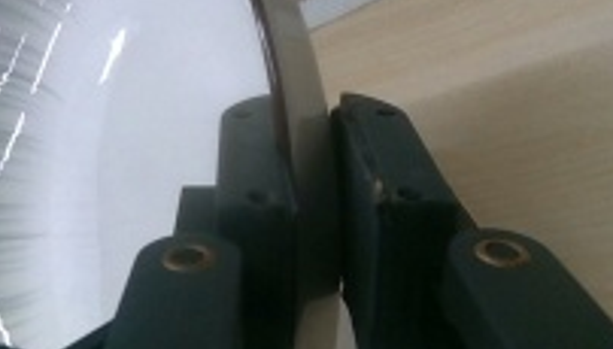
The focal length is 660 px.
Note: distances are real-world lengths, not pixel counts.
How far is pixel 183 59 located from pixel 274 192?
99mm

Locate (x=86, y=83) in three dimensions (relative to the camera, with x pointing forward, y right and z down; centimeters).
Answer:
(19.4, -6.7, -2.8)

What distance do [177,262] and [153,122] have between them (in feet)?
0.37

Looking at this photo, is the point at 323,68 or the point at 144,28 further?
the point at 323,68

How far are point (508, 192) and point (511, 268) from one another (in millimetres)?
131

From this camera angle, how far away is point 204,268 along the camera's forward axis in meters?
0.07

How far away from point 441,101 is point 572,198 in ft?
0.18

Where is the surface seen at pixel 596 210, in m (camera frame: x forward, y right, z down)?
(0.177, 0.073, 0.009)

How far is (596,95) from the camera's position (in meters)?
0.18

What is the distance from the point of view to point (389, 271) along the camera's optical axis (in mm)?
77

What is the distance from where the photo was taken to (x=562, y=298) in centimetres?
6.5

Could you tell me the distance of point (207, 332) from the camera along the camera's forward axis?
59 mm

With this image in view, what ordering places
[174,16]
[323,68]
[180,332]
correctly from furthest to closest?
[323,68]
[174,16]
[180,332]

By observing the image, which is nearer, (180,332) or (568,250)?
(180,332)

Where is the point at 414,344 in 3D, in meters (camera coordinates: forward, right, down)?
(0.079, 0.012, 0.019)

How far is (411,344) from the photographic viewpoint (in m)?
0.08

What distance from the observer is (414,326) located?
79 millimetres

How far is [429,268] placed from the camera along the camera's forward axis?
0.252 feet

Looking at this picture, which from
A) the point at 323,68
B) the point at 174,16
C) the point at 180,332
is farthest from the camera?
the point at 323,68

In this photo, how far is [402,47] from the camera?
0.768 ft

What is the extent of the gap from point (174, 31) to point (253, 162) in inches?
3.80

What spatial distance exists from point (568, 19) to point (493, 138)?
4.0 cm

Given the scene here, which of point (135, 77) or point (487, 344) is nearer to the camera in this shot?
point (487, 344)
